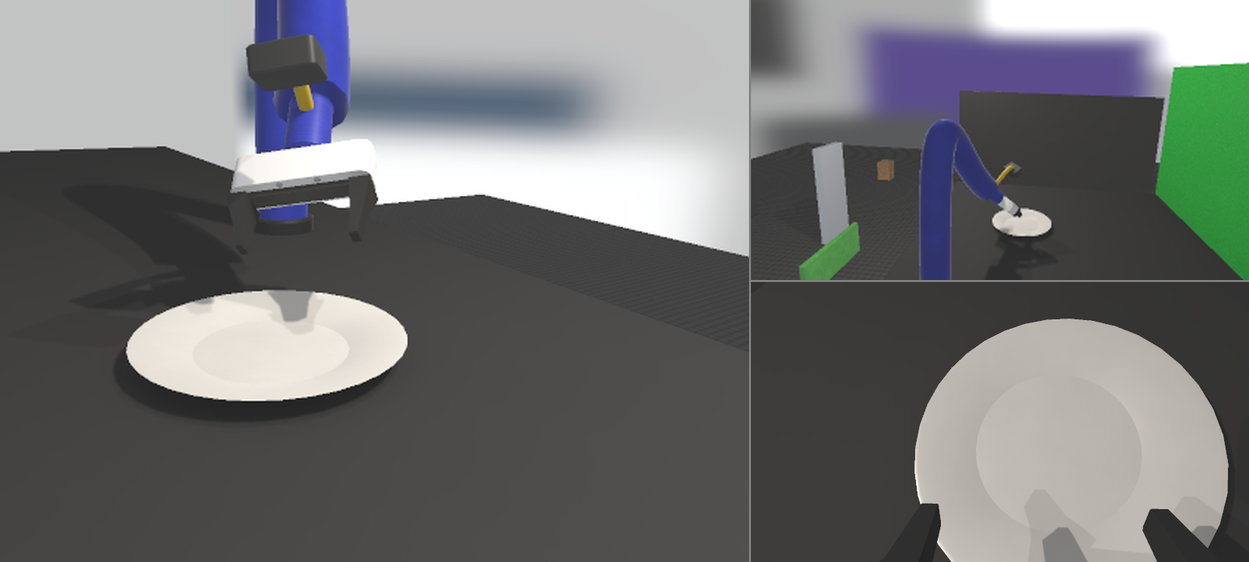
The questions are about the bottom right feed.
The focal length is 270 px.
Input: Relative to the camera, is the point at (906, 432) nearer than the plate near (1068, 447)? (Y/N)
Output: N
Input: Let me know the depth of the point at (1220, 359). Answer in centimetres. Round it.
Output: about 20 cm
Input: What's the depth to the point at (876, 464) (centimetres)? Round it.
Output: about 23 cm
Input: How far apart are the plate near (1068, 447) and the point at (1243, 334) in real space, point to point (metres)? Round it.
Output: about 0.16 m
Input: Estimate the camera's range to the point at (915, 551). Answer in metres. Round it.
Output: about 0.09 m
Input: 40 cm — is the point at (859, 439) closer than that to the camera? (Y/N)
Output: Y
